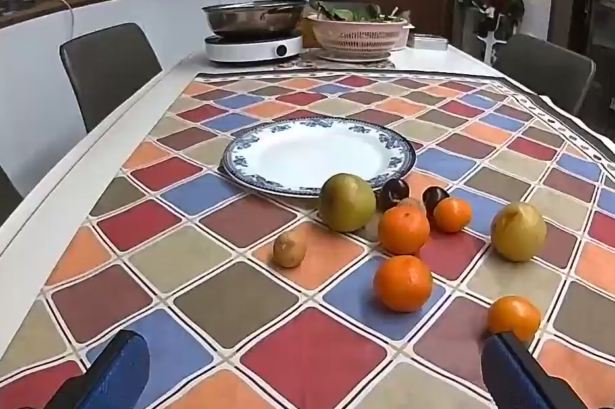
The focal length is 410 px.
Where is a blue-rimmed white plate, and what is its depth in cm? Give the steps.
Position in the image: (281, 157)
Opposite edges: (221, 164), (413, 149)
Size in the image = √((413 − 221)² + (164 − 149)²) = 193 px
Real size ≈ 22.0 cm
Depth = focal length × real size ÷ size in the image = 410 × 22.0 ÷ 193 = 46.7 cm
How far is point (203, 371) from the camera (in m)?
0.228
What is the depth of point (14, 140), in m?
0.926
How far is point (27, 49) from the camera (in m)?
0.927
